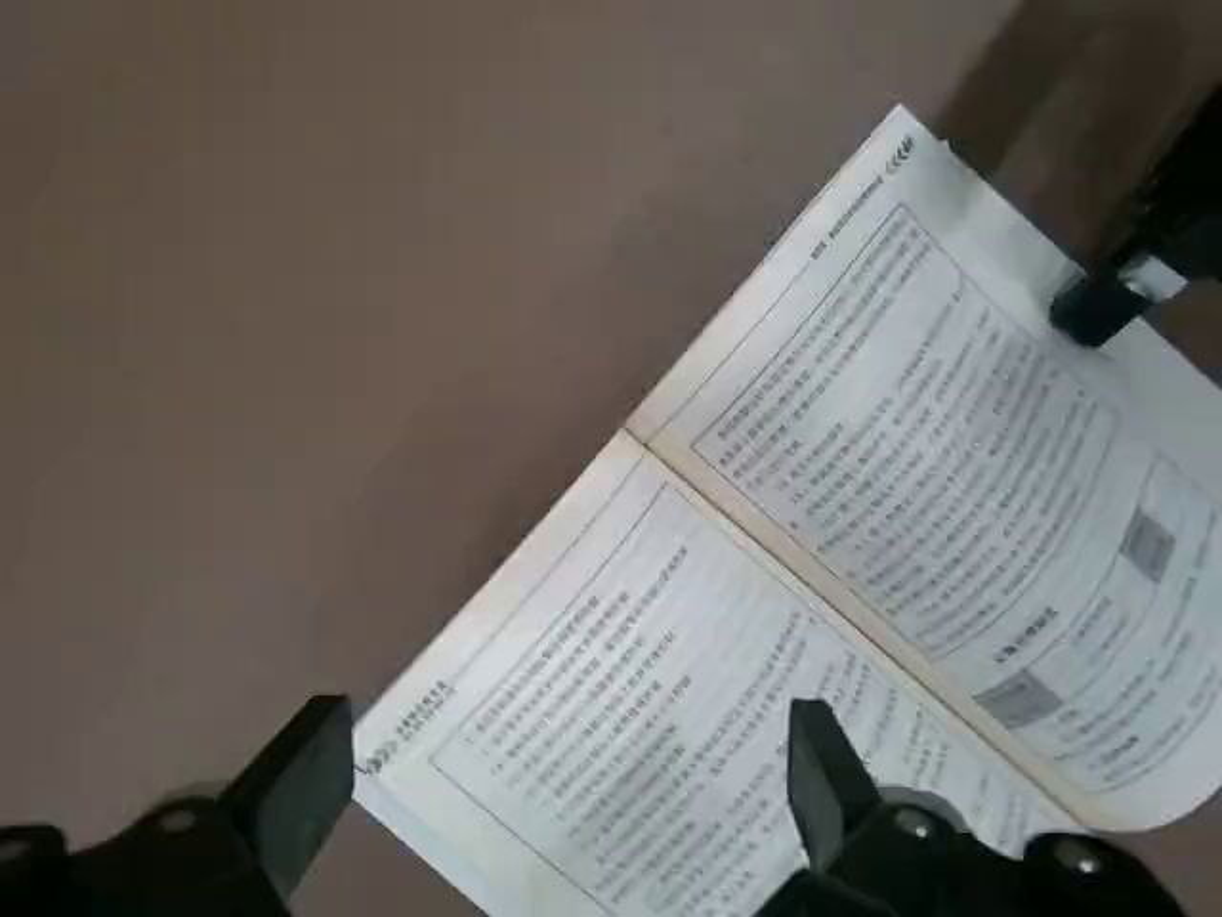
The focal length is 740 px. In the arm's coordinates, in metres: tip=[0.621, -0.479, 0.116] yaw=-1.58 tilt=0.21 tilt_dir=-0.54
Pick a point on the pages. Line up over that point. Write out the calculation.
Pages: pixel (860, 554)
Where the gripper would land: (565, 642)
Error right in the picture ~ 0.103 m
Error up in the picture ~ 0.026 m
Picture right, in the arm's axes = (cos(yaw), sin(yaw)) = (cos(-1.58), sin(-1.58)) = (-0.009, -1.000)
Picture up, in the arm's axes = (-sin(yaw), cos(yaw)) = (1.000, -0.009)
Move = error right * picture right + error up * picture up = 0.103 * (-0.009, -1.000) + 0.026 * (1.000, -0.009) = (0.025, -0.103) m
Goal = tip + move = (0.621, -0.479) + (0.025, -0.103) = (0.646, -0.582) m
Length of the move = sqrt(0.025**2 + (-0.103)**2) = 0.106 m
Lined up before the move (within 0.02 m)? 0.106 >= 0.02, so no
